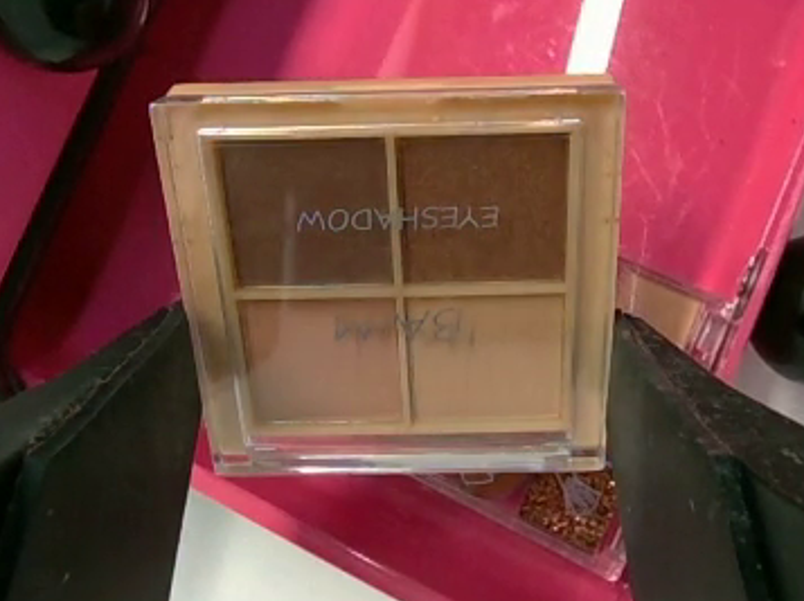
From the fingertips, the distance to the small square palette near x=392, y=244 comes to 2.4 cm.
